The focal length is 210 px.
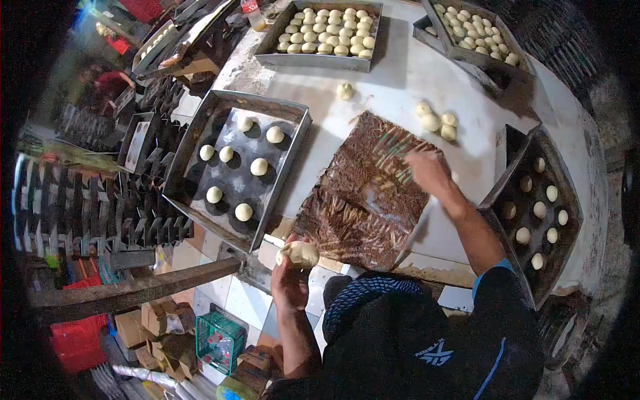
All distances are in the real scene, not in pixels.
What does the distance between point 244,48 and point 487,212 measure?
3.335 feet

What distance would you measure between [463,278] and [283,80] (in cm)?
84.7

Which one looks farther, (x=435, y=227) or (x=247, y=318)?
(x=247, y=318)

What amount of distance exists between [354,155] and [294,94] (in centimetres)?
28.8

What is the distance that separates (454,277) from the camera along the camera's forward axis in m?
0.470

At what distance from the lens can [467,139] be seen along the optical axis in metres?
0.513

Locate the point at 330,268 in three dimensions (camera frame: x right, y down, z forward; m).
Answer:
(0.032, 0.541, 1.498)

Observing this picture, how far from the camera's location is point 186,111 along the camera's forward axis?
1.927 m

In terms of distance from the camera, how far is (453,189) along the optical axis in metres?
0.371

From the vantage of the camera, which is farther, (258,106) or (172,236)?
(172,236)

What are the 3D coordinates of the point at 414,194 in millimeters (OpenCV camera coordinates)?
(225, -8, 492)

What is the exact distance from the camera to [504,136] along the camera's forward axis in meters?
0.430

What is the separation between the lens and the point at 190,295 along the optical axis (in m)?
1.565

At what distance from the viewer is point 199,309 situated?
1.554 metres

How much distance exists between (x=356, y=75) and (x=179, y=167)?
663 millimetres

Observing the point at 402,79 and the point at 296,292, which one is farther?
the point at 402,79

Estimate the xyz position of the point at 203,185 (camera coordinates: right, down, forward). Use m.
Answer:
(-0.404, -0.039, 0.587)

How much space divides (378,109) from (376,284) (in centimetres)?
49.7

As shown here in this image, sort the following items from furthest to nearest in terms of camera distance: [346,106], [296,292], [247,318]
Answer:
[247,318], [346,106], [296,292]

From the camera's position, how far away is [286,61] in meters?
0.589

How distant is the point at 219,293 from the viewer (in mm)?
1520

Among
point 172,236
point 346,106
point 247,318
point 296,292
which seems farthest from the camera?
point 247,318

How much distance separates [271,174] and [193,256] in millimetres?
1625
